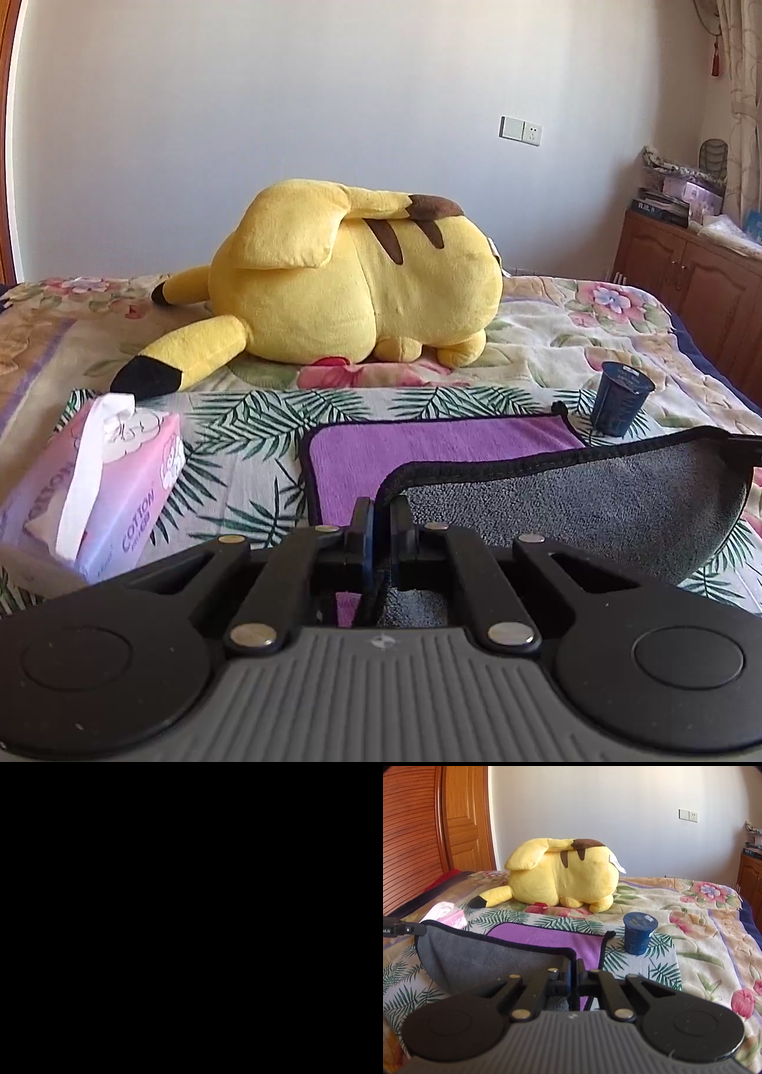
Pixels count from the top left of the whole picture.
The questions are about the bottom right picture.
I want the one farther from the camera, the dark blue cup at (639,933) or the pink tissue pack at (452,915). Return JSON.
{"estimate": "pink tissue pack"}
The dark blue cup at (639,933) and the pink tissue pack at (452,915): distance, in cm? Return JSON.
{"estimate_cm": 44.1}
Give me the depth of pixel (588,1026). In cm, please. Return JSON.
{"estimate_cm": 5.0}
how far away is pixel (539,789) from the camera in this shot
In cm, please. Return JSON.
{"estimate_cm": 121.6}
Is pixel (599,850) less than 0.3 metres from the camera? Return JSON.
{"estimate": false}
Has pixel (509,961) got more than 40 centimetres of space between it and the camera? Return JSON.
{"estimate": false}
